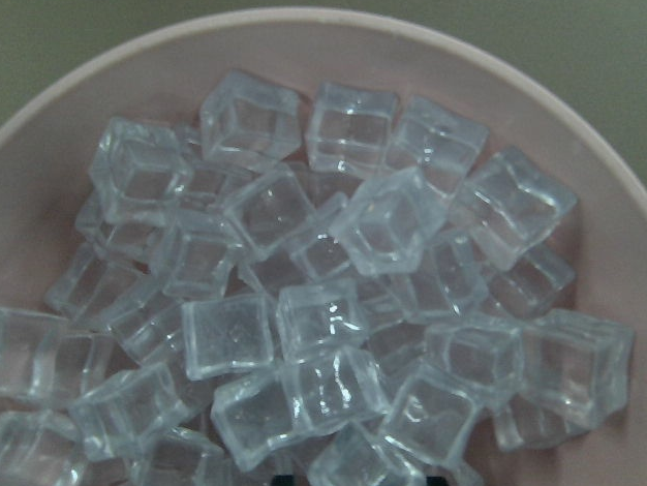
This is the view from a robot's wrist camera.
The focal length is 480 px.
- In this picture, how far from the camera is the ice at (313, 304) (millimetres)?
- approximately 151 millimetres
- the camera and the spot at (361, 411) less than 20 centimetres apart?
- yes
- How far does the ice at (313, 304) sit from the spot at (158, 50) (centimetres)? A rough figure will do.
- approximately 8 centimetres
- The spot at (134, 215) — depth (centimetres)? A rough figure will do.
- approximately 15 centimetres
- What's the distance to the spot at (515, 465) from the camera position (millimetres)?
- approximately 154 millimetres
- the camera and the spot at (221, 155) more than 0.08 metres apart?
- yes
